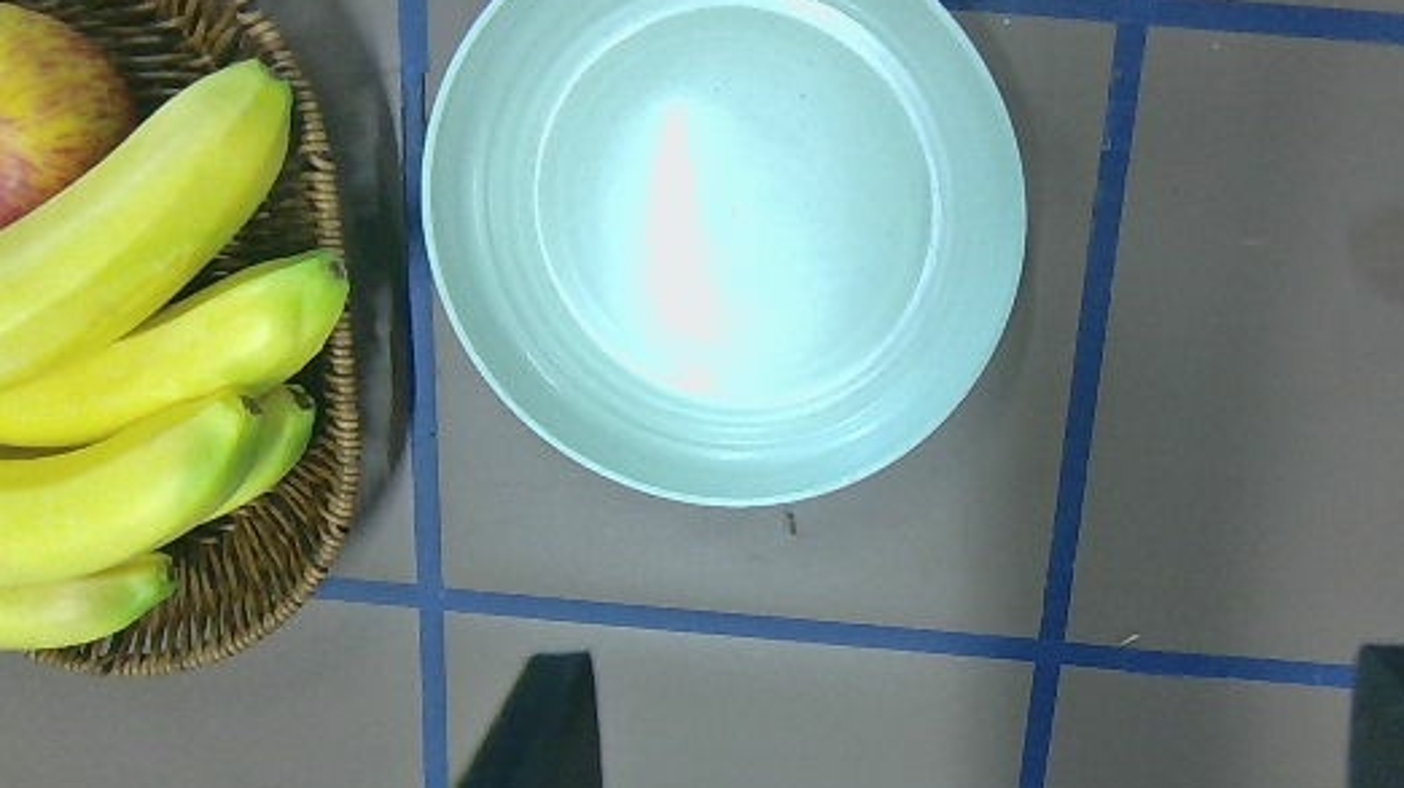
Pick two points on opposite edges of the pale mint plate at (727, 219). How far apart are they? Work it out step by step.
Actual span ≈ 19.7 cm
Edge pixels: (423, 204), (1023, 204)
Span in pixels = 1023 − 423 = 600 px
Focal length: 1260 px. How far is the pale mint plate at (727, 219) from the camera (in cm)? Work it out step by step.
Depth = focal length × actual span / span in pixels = 1260 × 19.7 / 600 = 41.4 cm
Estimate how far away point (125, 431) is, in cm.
39.7
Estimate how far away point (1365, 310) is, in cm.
43.6
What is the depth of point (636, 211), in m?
0.43
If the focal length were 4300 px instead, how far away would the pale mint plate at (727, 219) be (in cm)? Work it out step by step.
Depth = focal length × actual span / span in pixels = 4300 × 19.7 / 600 = 141.2 cm
